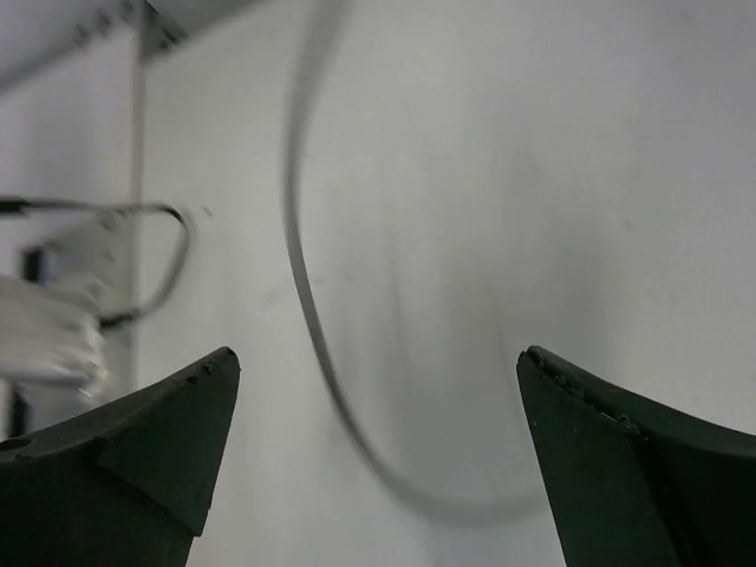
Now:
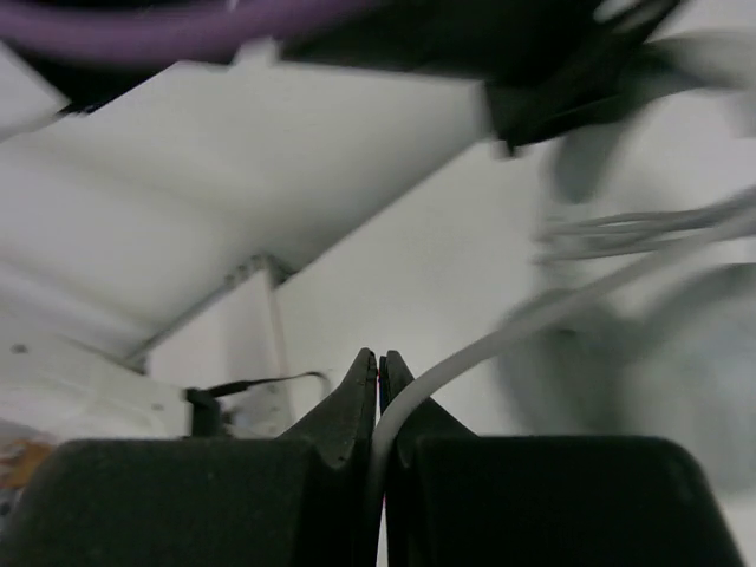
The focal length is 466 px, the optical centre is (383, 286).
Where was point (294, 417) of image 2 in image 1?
[136, 274]
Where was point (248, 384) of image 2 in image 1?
[50, 206]
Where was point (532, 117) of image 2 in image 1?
moved
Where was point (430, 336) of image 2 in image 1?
[377, 184]
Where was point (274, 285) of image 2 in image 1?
[146, 54]
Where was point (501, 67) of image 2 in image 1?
moved
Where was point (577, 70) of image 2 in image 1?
moved
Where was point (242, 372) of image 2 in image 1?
[72, 186]
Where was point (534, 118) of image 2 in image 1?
moved
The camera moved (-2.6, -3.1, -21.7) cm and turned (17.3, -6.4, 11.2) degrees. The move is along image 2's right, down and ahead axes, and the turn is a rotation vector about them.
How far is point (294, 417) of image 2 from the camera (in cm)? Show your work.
Same point in image 1: (136, 274)
Lens distortion: small
Without the rotation = (136, 274) rotated by (-17.3, 6.4, -11.2) degrees = (204, 459)
Shift in x = 204 - 294 = -90 px
Pixels from centre = 204 - 383 = -179 px
Depth = (focal length * move right - pixels from centre * move ahead) / shift = (466 * (-2.6) - (-179) * (-21.7)) / (-90) = (-1211.6 - 3884.3) / (-90) = -5095.9 / (-90) = 56.6 cm
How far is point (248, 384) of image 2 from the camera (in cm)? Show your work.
Same point in image 1: (50, 206)
Lens distortion: small
Without the rotation = (50, 206) rotated by (-17.3, 6.4, -11.2) degrees = (124, 406)
Shift in x = 124 - 248 = -124 px
Pixels from centre = 124 - 383 = -259 px
Depth = (focal length * move right - pixels from centre * move ahead) / shift = (466 * (-2.6) - (-259) * (-21.7)) / (-124) = (-1211.6 - 5620.3) / (-124) = -6831.9 / (-124) = 55.1 cm
